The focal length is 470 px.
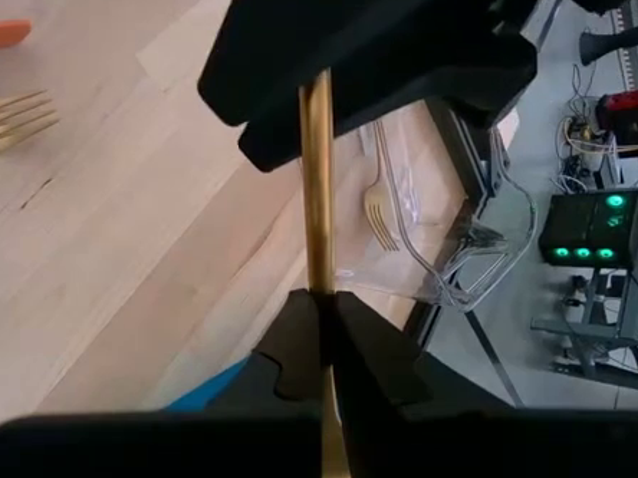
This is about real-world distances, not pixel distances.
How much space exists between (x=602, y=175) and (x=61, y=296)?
4111mm

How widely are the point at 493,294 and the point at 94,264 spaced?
2682mm

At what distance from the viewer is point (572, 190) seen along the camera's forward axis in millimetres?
3493

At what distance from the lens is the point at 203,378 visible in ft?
0.954

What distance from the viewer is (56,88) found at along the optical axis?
0.732 feet

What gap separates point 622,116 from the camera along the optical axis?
3793 mm

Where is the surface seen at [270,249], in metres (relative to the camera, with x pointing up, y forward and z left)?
(-0.007, 0.334, 0.035)

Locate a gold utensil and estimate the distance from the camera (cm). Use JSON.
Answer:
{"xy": [315, 185], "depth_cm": 10.2}

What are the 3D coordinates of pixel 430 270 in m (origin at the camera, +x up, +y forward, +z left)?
(-0.032, 0.486, -0.111)

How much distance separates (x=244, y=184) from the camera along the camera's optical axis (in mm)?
315

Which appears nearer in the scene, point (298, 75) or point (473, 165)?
point (298, 75)

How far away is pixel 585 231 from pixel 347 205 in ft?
10.363

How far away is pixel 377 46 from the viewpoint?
0.126 meters

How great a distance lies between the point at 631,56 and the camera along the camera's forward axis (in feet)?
14.063

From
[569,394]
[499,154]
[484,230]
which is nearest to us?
[484,230]

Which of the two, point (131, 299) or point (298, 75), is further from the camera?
point (131, 299)

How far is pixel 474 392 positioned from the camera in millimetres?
64

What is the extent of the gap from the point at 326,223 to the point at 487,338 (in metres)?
2.745
